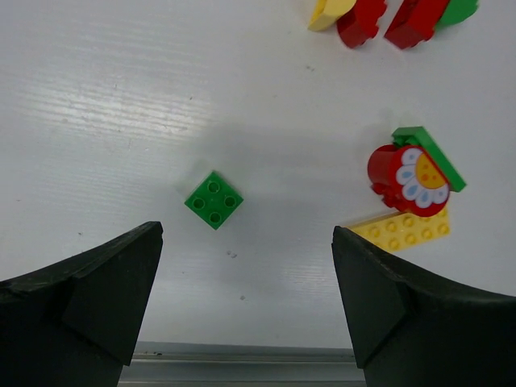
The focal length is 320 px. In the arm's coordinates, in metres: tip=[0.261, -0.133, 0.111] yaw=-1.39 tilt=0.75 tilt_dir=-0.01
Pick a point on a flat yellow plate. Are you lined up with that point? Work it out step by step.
Flat yellow plate: pixel (403, 231)
Where the gripper would land if lowered straight down: (229, 202)
Offset right in the picture ≈ 0.151 m
Offset up in the picture ≈ -0.032 m
Picture right, in the arm's axes = (cos(yaw), sin(yaw)) = (cos(-1.39), sin(-1.39)) = (0.180, -0.984)
Picture up, in the arm's axes = (-sin(yaw), cos(yaw)) = (0.984, 0.180)
Move = offset right · picture right + offset up · picture up = 0.151 · (0.180, -0.984) + (-0.032) · (0.984, 0.180) = (-0.004, -0.154) m
Goal = tip + move = (0.261, -0.133) + (-0.004, -0.154) = (0.257, -0.287) m
Distance to move = √((-0.004)² + (-0.154)²) = 0.154 m
Lined up (within 0.02 m)? 0.154 ≥ 0.02, so no
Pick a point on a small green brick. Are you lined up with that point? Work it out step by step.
Small green brick: pixel (214, 199)
Where the gripper would land if lowered straight down: (229, 202)
Offset right in the picture ≈ -0.011 m
Offset up in the picture ≈ 0.001 m
Picture right, in the arm's axes = (cos(yaw), sin(yaw)) = (cos(-1.39), sin(-1.39)) = (0.180, -0.984)
Picture up, in the arm's axes = (-sin(yaw), cos(yaw)) = (0.984, 0.180)
Move = offset right · picture right + offset up · picture up = -0.011 · (0.180, -0.984) + 0.001 · (0.984, 0.180) = (-0.001, 0.011) m
Goal = tip + move = (0.261, -0.133) + (-0.001, 0.011) = (0.260, -0.122) m
Distance to move = √((-0.001)² + 0.011²) = 0.011 m
Lined up (within 0.02 m)? 0.011 < 0.02, so yes
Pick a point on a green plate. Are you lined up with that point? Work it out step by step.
Green plate: pixel (431, 153)
Where the gripper would land if lowered straight down: (229, 202)
Offset right in the picture ≈ 0.153 m
Offset up in the picture ≈ 0.036 m
Picture right, in the arm's axes = (cos(yaw), sin(yaw)) = (cos(-1.39), sin(-1.39)) = (0.180, -0.984)
Picture up, in the arm's axes = (-sin(yaw), cos(yaw)) = (0.984, 0.180)
Move = offset right · picture right + offset up · picture up = 0.153 · (0.180, -0.984) + 0.036 · (0.984, 0.180) = (0.063, -0.144) m
Goal = tip + move = (0.261, -0.133) + (0.063, -0.144) = (0.324, -0.277) m
Distance to move = √(0.063² + (-0.144)²) = 0.157 m
Lined up (within 0.02 m)? 0.157 ≥ 0.02, so no
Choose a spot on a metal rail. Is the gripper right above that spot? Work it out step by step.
Metal rail: pixel (242, 367)
Where the gripper would land if lowered straight down: (229, 202)
Offset right in the picture ≈ 0.013 m
Offset up in the picture ≈ -0.158 m
Picture right, in the arm's axes = (cos(yaw), sin(yaw)) = (cos(-1.39), sin(-1.39)) = (0.180, -0.984)
Picture up, in the arm's axes = (-sin(yaw), cos(yaw)) = (0.984, 0.180)
Move = offset right · picture right + offset up · picture up = 0.013 · (0.180, -0.984) + (-0.158) · (0.984, 0.180) = (-0.153, -0.041) m
Goal = tip + move = (0.261, -0.133) + (-0.153, -0.041) = (0.108, -0.174) m
Distance to move = √((-0.153)² + (-0.041)²) = 0.158 m
Lined up (within 0.02 m)? 0.158 ≥ 0.02, so no
